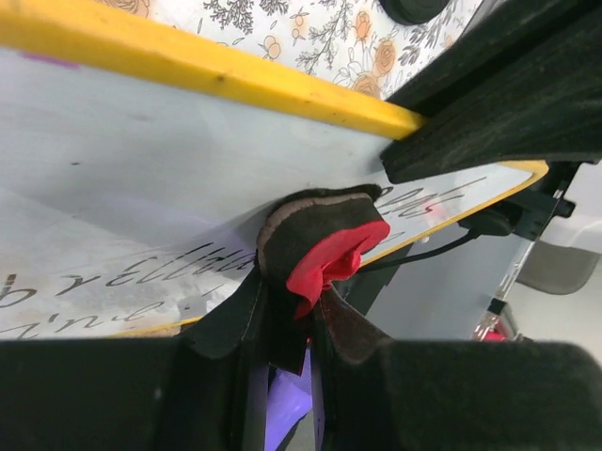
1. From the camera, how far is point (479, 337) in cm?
73.9 centimeters.
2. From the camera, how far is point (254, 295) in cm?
10.7 centimeters.
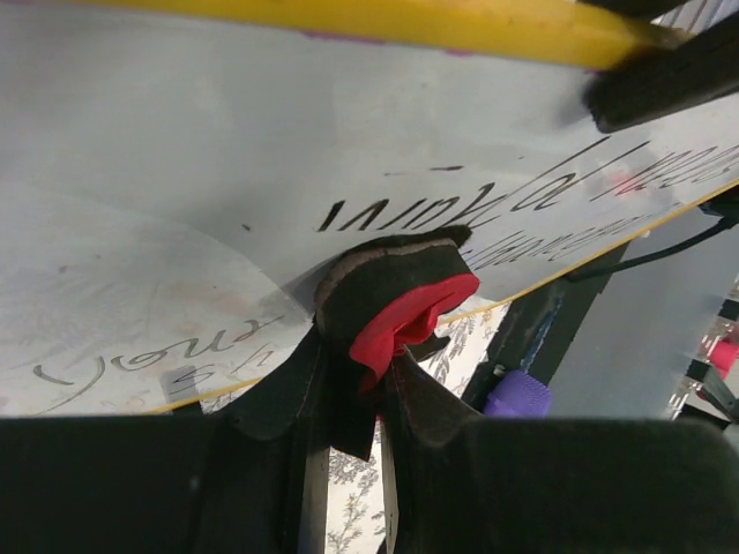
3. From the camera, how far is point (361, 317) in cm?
9.9 centimeters.
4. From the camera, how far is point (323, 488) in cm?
10.1 centimeters.
